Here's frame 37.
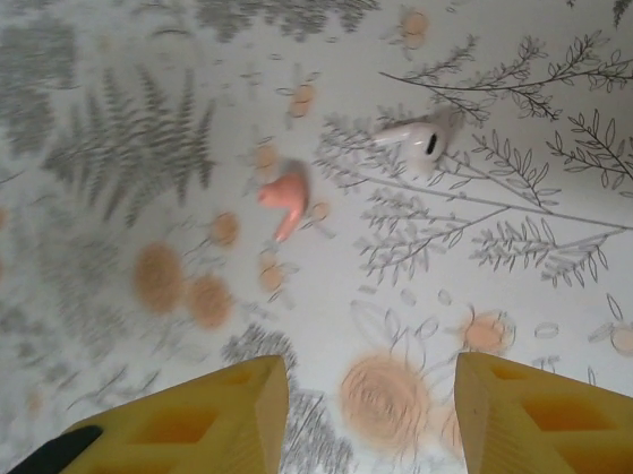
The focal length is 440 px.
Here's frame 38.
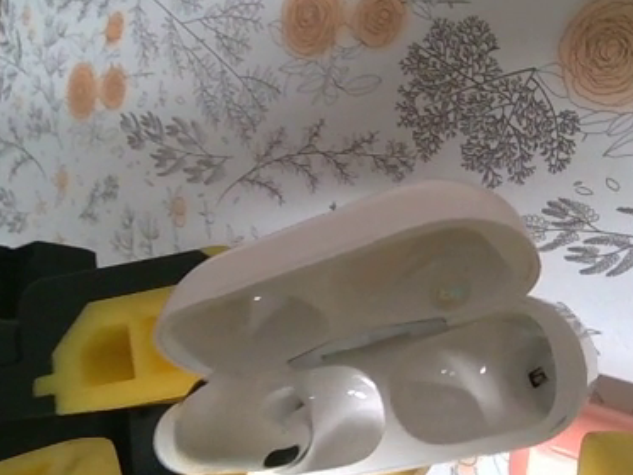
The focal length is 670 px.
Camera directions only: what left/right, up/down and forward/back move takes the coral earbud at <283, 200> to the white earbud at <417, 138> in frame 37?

right: 5.9 centimeters, up: 2.6 centimeters, back: 1.7 centimeters

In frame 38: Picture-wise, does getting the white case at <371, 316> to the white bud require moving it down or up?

down

